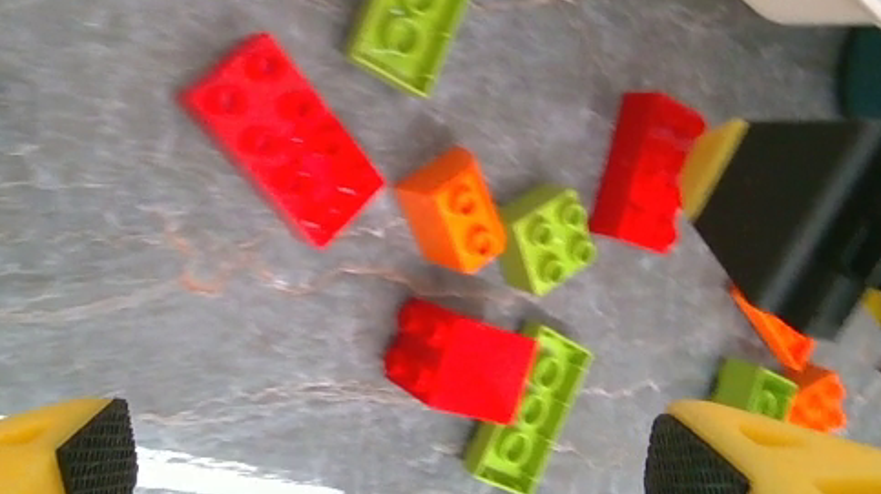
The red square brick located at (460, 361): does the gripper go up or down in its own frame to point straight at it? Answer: Down.
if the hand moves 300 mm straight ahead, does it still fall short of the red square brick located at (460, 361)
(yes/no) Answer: No.
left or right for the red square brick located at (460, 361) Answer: right
